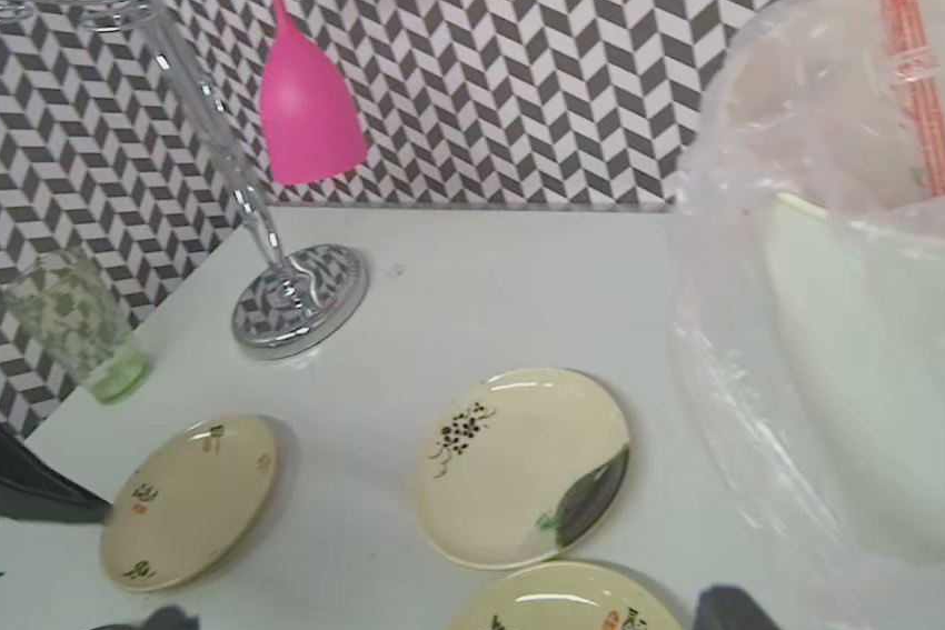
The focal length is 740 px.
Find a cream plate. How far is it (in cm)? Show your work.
Pixel: (526, 450)
Edges: (438, 550), (602, 387)
Apparent size = √((602 − 438)² + (550 − 387)²) = 231 px
Real size ≈ 14.9 cm
Distance = focal length × real size ÷ apparent size = 740 × 14.9 ÷ 231 = 47.7 cm
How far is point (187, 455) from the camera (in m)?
0.61
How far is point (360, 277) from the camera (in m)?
0.73
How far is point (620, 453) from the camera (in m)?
0.46
